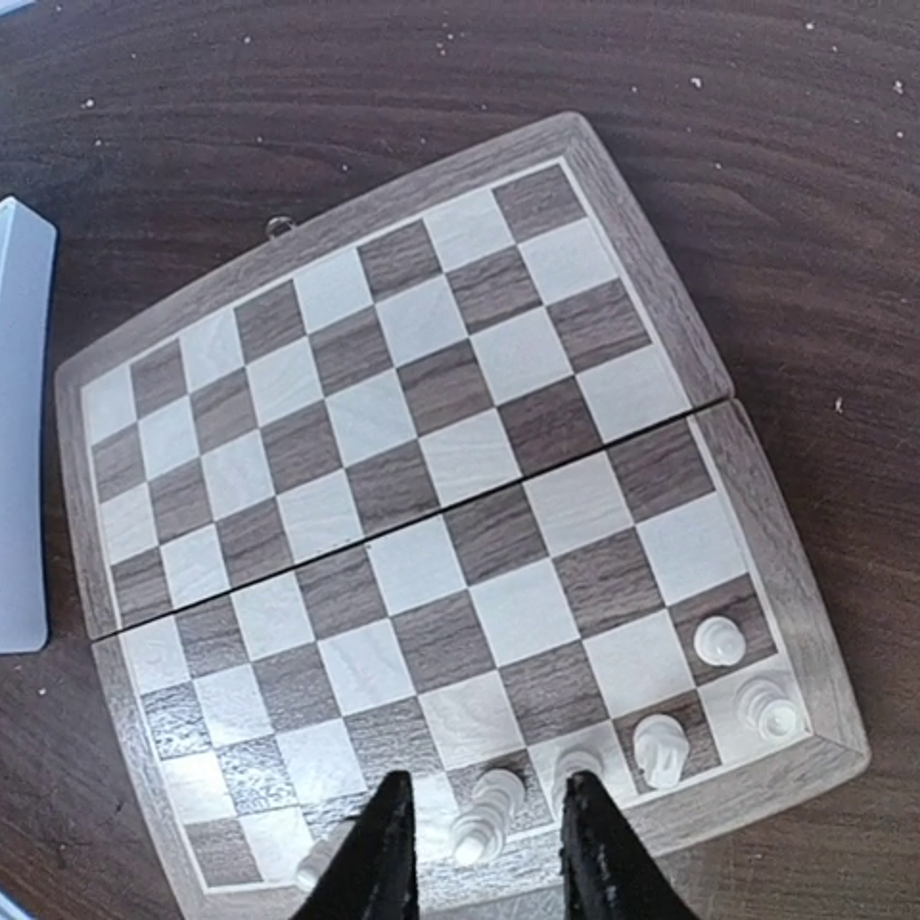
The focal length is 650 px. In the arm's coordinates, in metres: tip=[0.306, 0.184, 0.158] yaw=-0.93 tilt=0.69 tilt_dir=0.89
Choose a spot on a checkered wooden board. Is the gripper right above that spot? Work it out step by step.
Checkered wooden board: pixel (466, 349)
Spot straight below the gripper: (563, 701)
Gap right in the picture ≈ -0.031 m
Gap up in the picture ≈ 0.128 m
Picture right, in the arm's axes = (cos(yaw), sin(yaw)) = (cos(-0.93), sin(-0.93)) = (0.598, -0.802)
Picture up, in the arm's axes = (-sin(yaw), cos(yaw)) = (0.802, 0.598)
Move = gap right × picture right + gap up × picture up = -0.031 × (0.598, -0.802) + 0.128 × (0.802, 0.598) = (0.084, 0.101) m
New position = tip + move = (0.306, 0.184) + (0.084, 0.101) = (0.390, 0.285) m
Length of the move = √(0.084² + 0.101²) = 0.131 m
Lined up (within 0.02 m)? 0.131 ≥ 0.02, so no
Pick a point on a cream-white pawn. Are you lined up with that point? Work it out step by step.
Cream-white pawn: pixel (480, 828)
Spot straight below the gripper: (563, 701)
Gap right in the picture ≈ -0.019 m
Gap up in the picture ≈ -0.031 m
Picture right, in the arm's axes = (cos(yaw), sin(yaw)) = (cos(-0.93), sin(-0.93)) = (0.598, -0.802)
Picture up, in the arm's axes = (-sin(yaw), cos(yaw)) = (0.802, 0.598)
Move = gap right × picture right + gap up × picture up = -0.019 × (0.598, -0.802) + (-0.031) × (0.802, 0.598) = (-0.036, -0.003) m
New position = tip + move = (0.306, 0.184) + (-0.036, -0.003) = (0.270, 0.181) m
Length of the move = √((-0.036)² + (-0.003)²) = 0.036 m
Lined up (within 0.02 m)? 0.036 ≥ 0.02, so no
